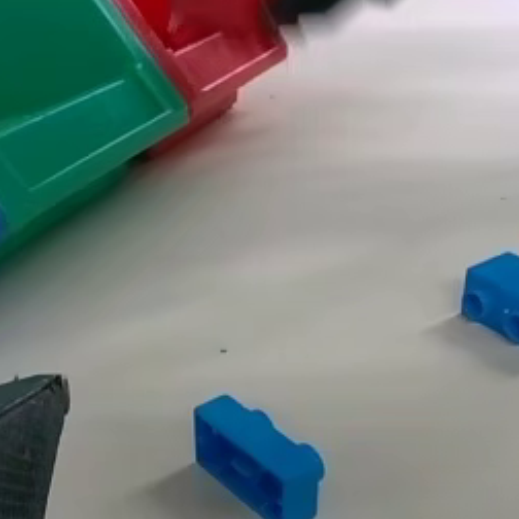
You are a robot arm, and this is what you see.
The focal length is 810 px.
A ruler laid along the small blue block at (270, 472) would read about 34 millimeters.
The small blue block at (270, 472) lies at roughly 165 millimeters from the camera.
